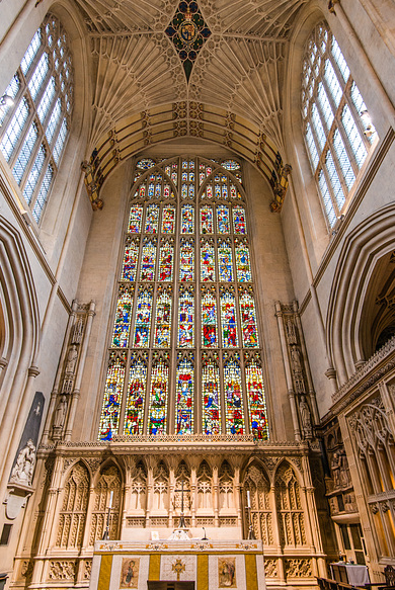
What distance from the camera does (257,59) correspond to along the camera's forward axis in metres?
15.6

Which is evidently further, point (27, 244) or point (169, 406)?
point (169, 406)

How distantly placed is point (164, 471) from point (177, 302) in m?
5.70

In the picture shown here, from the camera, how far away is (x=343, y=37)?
10.2 metres

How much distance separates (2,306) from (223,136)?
39.9 feet

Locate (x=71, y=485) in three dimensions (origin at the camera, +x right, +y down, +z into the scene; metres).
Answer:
(-3.18, 4.79, 10.59)

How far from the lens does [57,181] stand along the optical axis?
1325 cm

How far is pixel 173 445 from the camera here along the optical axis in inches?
418

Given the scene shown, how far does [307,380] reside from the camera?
39.9 ft

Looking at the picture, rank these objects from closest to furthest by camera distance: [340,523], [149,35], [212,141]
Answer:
[340,523] → [149,35] → [212,141]

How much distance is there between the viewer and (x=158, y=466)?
10.8 metres

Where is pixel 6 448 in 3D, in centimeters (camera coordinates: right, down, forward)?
(-414, 334, 909)

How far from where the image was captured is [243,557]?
7171 mm

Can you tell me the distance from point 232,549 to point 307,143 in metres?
12.0

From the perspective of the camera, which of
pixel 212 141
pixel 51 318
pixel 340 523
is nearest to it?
pixel 340 523

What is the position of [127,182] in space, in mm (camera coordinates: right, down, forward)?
(-2932, -4681, 17375)

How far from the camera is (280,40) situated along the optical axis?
1512cm

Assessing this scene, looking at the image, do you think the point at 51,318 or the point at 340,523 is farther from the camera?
the point at 51,318

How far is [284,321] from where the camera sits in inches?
527

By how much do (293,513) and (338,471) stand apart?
1601 millimetres

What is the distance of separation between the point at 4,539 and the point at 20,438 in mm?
2075

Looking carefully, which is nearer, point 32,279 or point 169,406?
point 32,279

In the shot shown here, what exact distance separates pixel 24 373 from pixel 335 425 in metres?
7.52
